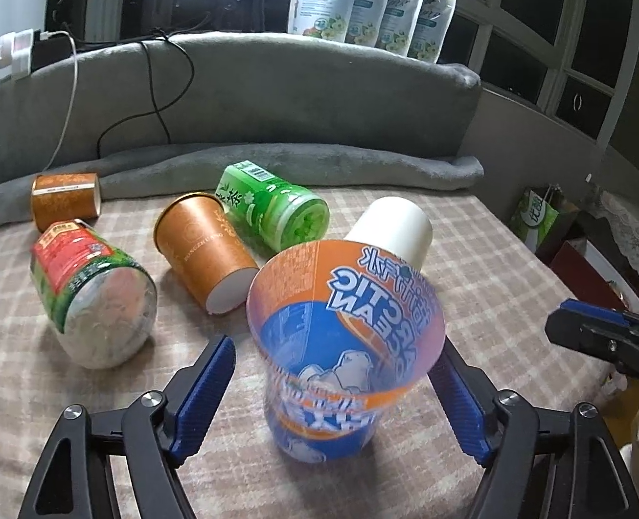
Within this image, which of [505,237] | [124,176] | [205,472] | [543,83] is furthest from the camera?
[543,83]

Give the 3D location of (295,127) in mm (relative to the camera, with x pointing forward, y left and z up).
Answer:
(395, 35, 184)

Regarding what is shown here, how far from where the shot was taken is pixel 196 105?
328 millimetres

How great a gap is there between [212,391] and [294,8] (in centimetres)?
56.5

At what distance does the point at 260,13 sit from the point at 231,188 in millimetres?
300

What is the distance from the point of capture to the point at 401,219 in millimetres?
249

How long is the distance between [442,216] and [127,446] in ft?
1.431

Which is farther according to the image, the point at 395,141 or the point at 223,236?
the point at 395,141

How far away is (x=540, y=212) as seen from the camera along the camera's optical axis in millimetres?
589

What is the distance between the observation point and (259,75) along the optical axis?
0.329 m

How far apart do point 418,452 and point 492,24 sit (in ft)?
5.340

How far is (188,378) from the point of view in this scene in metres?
0.085

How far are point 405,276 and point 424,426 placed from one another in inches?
5.50

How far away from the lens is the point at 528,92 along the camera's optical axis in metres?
1.249

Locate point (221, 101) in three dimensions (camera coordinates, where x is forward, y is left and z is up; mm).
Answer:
(336, 128, 204)

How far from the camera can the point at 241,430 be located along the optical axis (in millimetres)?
167

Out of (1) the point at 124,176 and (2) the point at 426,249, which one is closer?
(2) the point at 426,249

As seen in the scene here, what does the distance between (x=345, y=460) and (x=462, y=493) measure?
8.9cm

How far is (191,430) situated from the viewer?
7.1cm

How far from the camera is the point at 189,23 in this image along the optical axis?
0.338 m

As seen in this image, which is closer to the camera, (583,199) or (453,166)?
(453,166)

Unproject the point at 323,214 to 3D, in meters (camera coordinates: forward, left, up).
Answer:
(0.283, -0.003, 0.042)

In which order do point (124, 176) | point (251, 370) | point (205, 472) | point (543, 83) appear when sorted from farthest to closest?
point (543, 83), point (124, 176), point (251, 370), point (205, 472)
